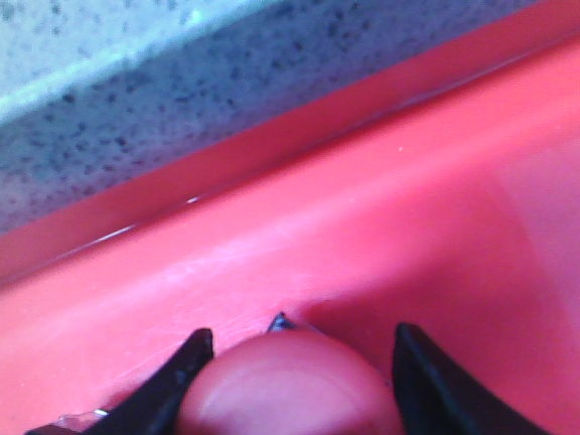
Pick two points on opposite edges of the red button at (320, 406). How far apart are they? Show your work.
Actual span: about 3.4 cm
Edge pixels: (181, 406), (396, 406)
Apparent span = 396 - 181 = 215 px
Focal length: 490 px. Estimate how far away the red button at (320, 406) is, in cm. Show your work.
Depth = focal length * actual span / apparent span = 490 * 3.4 / 215 = 7.7 cm
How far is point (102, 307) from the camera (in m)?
0.170
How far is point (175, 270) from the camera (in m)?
0.169
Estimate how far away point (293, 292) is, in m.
0.161
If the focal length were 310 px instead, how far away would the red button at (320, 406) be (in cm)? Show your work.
Depth = focal length * actual span / apparent span = 310 * 3.4 / 215 = 4.9 cm
